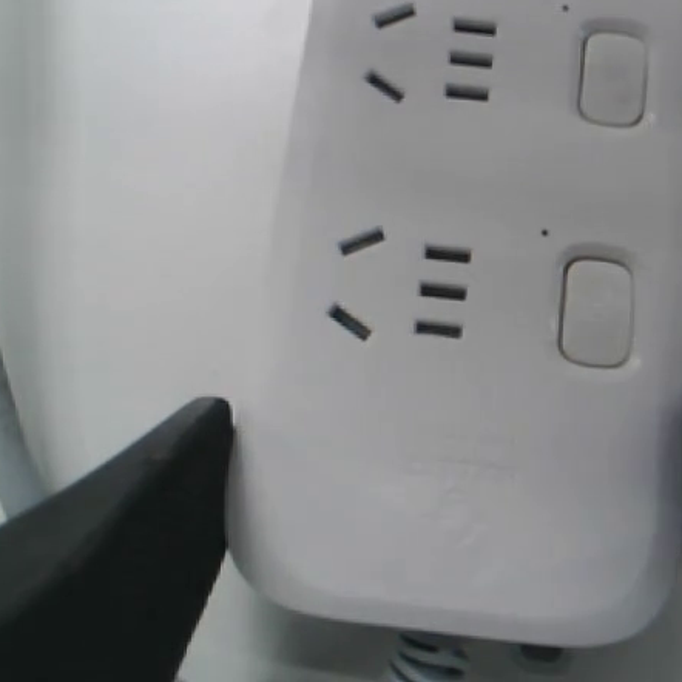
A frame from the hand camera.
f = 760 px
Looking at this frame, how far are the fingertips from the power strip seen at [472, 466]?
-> 6 millimetres.
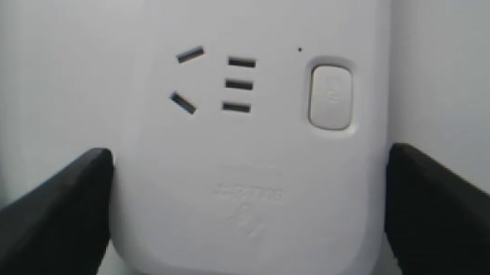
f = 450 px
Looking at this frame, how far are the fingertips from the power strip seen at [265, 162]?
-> 11 millimetres.
